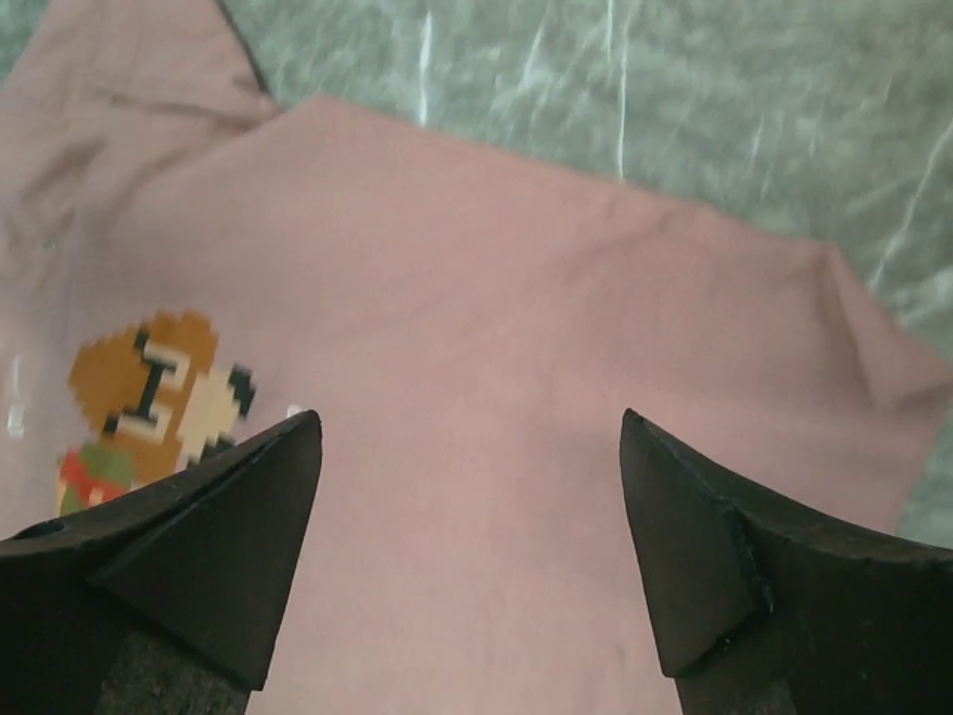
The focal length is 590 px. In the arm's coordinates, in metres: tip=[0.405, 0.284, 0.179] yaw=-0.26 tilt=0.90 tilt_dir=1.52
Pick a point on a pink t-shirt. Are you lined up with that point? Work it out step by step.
Pink t-shirt: at (224, 261)
Going straight down, the gripper lands at: (562, 389)
Offset right in the image ≈ -0.204 m
Offset up in the image ≈ 0.075 m
Image right, in the arm's axes = (cos(yaw), sin(yaw)) = (cos(-0.26), sin(-0.26)) = (0.966, -0.257)
Image up, in the arm's axes = (-sin(yaw), cos(yaw)) = (0.257, 0.966)
Move = offset right × image right + offset up × image up = -0.204 × (0.966, -0.257) + 0.075 × (0.257, 0.966) = (-0.178, 0.125) m
Target = tip + move = (0.405, 0.284) + (-0.178, 0.125) = (0.227, 0.409) m
Length of the move = √((-0.178)² + 0.125²) = 0.218 m
Lined up (within 0.02 m)? 0.218 ≥ 0.02, so no
